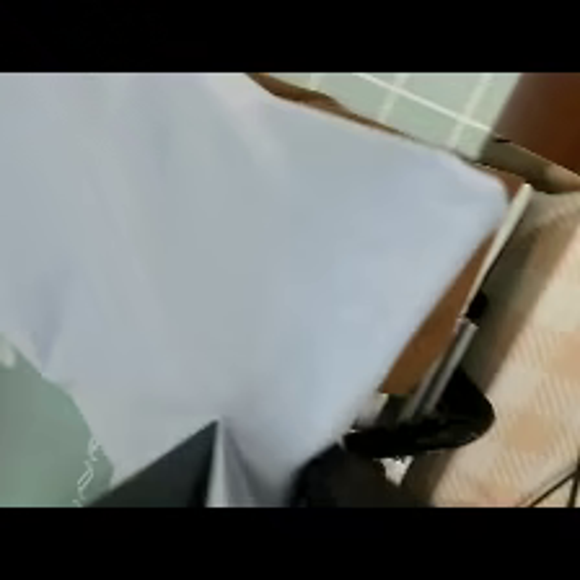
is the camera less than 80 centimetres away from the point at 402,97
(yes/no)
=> Yes
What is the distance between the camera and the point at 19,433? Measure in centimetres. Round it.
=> Maybe 45 centimetres.
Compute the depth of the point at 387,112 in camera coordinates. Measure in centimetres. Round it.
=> Estimated at 40 centimetres.
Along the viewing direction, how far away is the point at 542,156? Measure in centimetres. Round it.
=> The camera is 42 centimetres from the point at 542,156.
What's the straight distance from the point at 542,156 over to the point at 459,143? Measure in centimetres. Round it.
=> Approximately 6 centimetres.
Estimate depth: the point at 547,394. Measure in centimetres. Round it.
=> Roughly 47 centimetres from the viewpoint.
